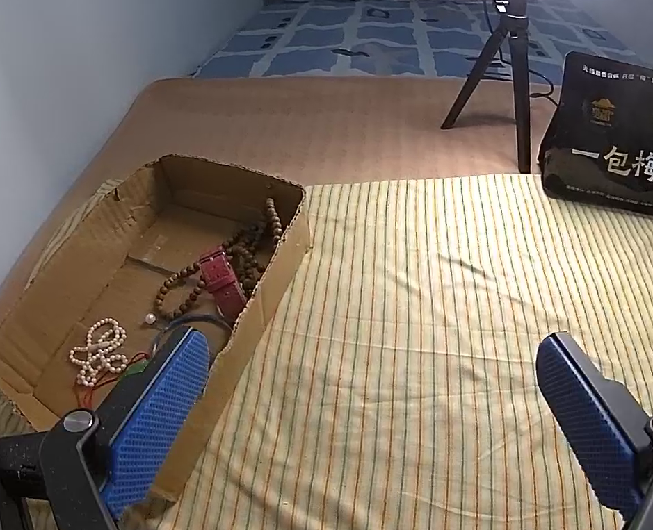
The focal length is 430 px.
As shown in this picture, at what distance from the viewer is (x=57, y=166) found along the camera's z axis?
453mm

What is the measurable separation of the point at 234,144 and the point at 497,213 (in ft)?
1.044

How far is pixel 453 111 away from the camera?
49.5cm

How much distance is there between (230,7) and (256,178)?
763mm

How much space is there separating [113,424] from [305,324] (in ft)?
0.821

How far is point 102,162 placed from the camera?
49.8 centimetres

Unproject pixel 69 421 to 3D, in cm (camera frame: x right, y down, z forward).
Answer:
(-5.4, 3.4, 7.4)

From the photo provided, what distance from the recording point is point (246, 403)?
286mm

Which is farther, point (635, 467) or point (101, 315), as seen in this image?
point (101, 315)

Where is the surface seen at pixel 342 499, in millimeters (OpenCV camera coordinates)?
(6, 144, 235)

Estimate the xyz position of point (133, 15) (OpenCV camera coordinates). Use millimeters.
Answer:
(-314, -374, 536)

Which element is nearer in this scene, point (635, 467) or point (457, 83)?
point (635, 467)

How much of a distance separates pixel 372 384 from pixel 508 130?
384 mm

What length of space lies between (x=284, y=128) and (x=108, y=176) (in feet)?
0.767

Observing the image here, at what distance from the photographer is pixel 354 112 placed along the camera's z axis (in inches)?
21.21

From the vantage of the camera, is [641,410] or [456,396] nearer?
[641,410]

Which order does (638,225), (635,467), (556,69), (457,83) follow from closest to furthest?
(635,467), (638,225), (457,83), (556,69)

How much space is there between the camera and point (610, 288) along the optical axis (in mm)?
310

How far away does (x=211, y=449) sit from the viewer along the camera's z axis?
0.263 metres

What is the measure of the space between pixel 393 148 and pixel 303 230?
194 mm

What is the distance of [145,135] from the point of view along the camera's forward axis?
21.15 inches

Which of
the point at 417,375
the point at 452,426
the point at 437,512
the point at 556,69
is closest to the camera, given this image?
the point at 437,512

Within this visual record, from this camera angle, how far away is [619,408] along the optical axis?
2.78 inches
